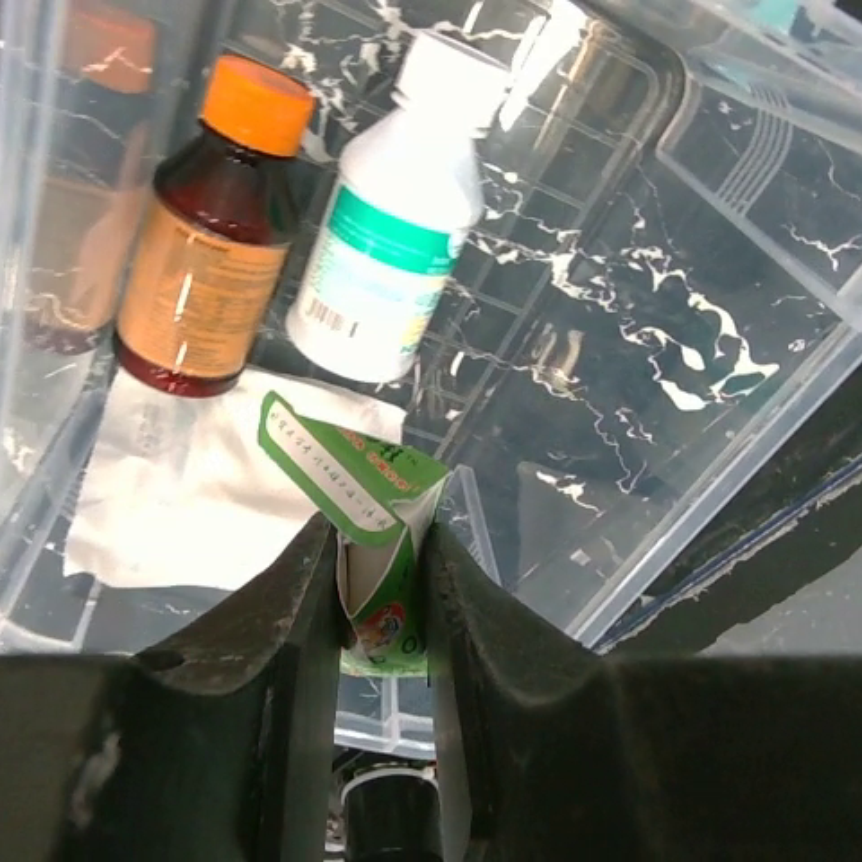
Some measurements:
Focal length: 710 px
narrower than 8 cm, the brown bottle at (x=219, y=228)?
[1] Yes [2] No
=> 1
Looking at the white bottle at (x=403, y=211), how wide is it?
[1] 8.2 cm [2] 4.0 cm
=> 2
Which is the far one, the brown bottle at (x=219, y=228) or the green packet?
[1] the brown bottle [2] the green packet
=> 1
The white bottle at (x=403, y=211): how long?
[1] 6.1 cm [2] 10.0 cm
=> 2
